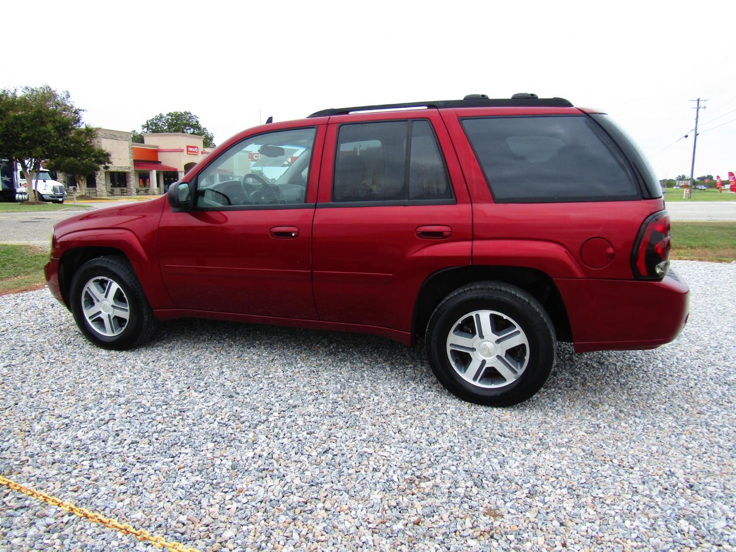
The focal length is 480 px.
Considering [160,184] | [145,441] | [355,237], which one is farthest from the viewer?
[160,184]

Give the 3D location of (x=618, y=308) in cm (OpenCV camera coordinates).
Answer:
(138, 18, 267)

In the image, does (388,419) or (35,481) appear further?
(388,419)

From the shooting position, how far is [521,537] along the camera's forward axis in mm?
1883

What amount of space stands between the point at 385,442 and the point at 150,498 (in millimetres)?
1133

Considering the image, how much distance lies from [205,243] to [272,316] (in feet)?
2.34

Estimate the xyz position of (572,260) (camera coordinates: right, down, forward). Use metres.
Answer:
(1.13, -0.09, 2.67)

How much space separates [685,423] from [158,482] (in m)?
2.83

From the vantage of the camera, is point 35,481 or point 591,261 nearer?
point 35,481

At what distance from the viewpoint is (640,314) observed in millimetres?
2648

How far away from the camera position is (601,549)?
5.97ft

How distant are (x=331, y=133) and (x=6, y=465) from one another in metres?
2.58

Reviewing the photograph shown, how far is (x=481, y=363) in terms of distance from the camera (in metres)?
2.91

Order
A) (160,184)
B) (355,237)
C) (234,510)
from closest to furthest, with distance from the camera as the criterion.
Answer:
1. (234,510)
2. (355,237)
3. (160,184)

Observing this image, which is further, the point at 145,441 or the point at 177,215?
the point at 177,215

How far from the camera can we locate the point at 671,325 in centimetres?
266

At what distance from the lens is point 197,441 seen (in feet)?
8.38

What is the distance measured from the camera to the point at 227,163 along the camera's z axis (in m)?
3.55

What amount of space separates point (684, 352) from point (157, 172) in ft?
181

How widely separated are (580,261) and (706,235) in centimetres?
1168

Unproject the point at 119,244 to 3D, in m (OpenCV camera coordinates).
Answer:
(-1.92, -0.25, 3.73)

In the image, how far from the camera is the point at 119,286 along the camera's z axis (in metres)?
3.79

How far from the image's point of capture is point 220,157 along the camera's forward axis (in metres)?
3.53
